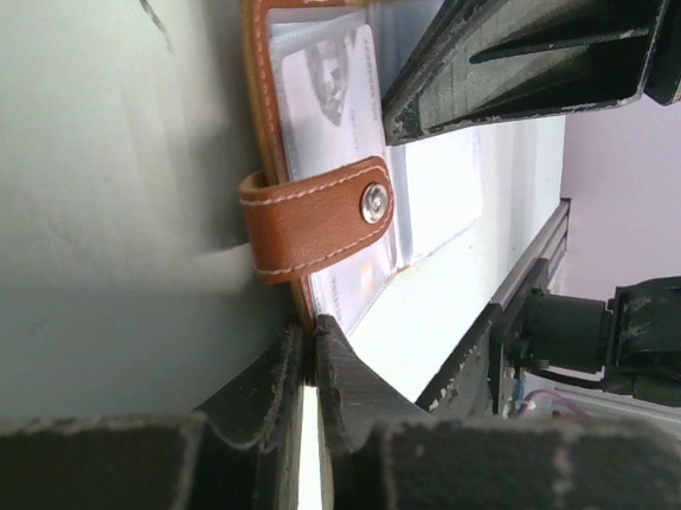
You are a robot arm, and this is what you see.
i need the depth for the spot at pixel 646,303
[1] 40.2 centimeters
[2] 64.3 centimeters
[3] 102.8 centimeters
[1] 40.2 centimeters
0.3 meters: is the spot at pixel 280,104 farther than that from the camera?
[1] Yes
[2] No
[2] No
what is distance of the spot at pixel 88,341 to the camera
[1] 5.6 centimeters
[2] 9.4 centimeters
[2] 9.4 centimeters
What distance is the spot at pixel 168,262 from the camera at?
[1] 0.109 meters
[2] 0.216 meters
[1] 0.109 meters
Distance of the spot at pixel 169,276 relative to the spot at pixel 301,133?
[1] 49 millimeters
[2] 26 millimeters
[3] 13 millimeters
[1] 49 millimeters
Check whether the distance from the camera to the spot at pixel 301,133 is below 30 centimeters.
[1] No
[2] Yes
[2] Yes
